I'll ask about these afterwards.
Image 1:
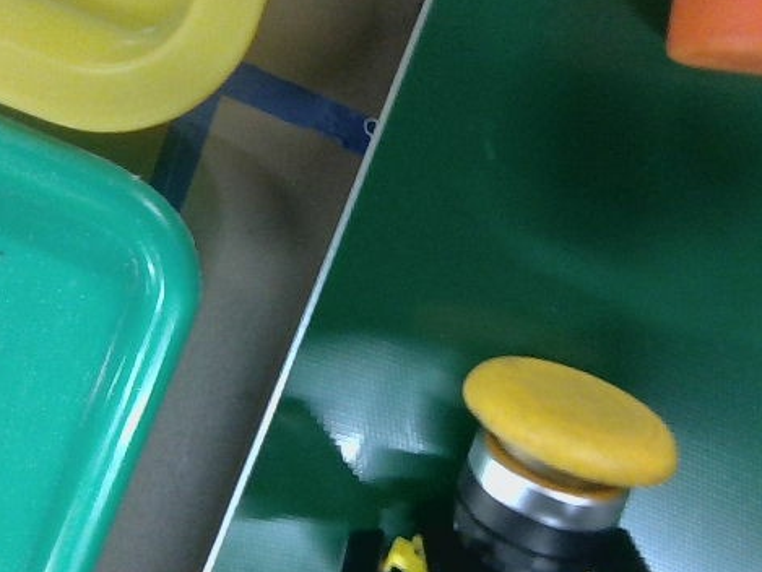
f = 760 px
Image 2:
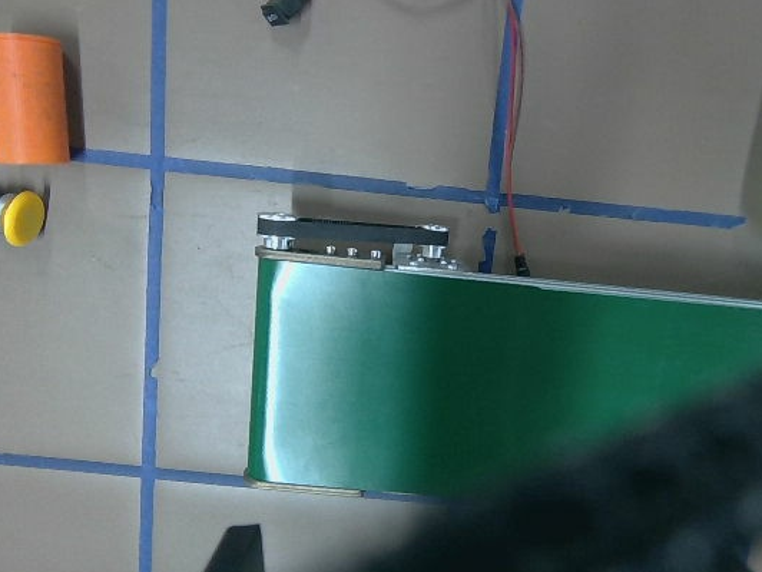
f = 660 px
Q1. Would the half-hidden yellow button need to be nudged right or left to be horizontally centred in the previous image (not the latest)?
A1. left

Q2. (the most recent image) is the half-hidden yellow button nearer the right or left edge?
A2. left

